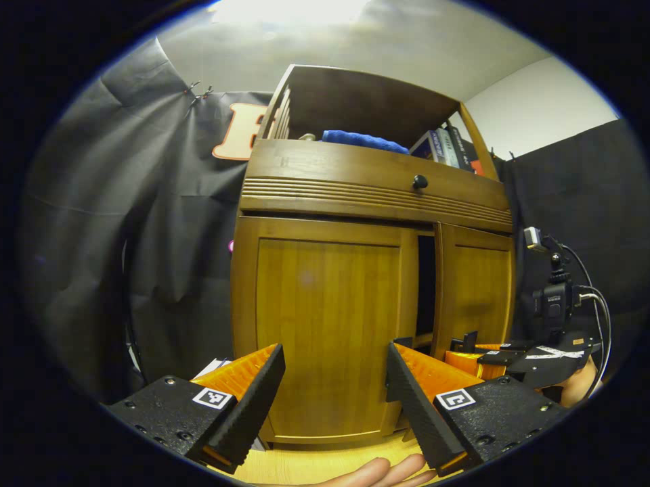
What distance is there between the spot at pixel (508, 274) and the spot at pixel (339, 139) (mm)?
They're about 442 mm apart.
Is the spot at pixel (166, 285) less than 1000 mm out from the lens?
yes
Who's farther from the camera here, the spot at pixel (329, 191) or the spot at pixel (188, 122)?
The spot at pixel (188, 122), it's more distant.
How far does the camera sit from the spot at pixel (339, 139) (mm)?
The depth is 343 mm.
So how far away from us is the spot at pixel (432, 314) in this picture (mm)?
It's about 298 mm away.
distance from camera to the spot at pixel (508, 274) (mm)?
Maybe 314 mm.
Tell me the distance from the viewpoint to the spot at pixel (203, 379). In mm, please.
I'd say 79 mm.
